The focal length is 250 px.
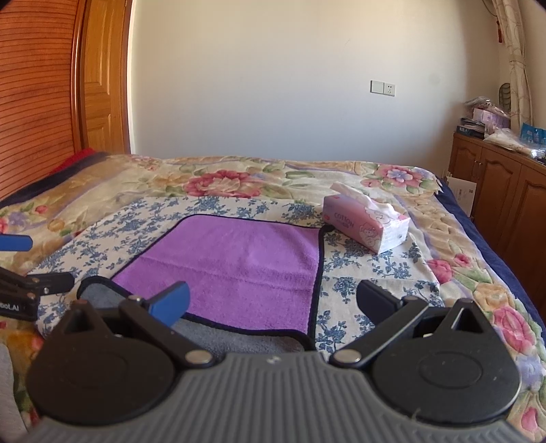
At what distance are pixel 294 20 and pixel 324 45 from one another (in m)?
0.277

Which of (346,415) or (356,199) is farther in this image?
(356,199)

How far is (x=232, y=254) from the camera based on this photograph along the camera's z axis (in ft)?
1.317

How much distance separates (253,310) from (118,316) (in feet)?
0.759

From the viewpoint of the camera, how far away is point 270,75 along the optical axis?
4.992 ft

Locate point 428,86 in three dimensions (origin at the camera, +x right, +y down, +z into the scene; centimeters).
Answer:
(107.2, -96.2, 133.5)

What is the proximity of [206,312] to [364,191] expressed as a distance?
2.126 ft

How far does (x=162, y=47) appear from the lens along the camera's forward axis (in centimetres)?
148.3

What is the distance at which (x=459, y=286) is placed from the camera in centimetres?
36.1

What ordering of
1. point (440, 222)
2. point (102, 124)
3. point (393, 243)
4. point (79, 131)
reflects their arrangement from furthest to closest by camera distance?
point (102, 124)
point (79, 131)
point (440, 222)
point (393, 243)

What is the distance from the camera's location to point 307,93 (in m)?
1.543

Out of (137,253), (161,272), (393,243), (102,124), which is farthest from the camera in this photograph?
(102,124)

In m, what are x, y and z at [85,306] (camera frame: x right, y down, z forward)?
(-0.069, 0.030, 0.069)

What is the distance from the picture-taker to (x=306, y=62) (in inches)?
56.64

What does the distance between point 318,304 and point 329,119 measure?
1555 millimetres

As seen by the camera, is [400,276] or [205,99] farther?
[205,99]

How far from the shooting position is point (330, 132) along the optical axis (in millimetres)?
1635

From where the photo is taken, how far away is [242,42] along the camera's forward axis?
1.426 m

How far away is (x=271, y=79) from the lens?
1533 mm

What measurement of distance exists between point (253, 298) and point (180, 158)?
3.113 feet

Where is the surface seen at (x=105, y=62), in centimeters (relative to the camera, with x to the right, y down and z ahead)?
(-129.2, -123.8, 130.6)

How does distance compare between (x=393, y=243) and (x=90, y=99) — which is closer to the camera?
(x=393, y=243)

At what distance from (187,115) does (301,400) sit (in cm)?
202.3
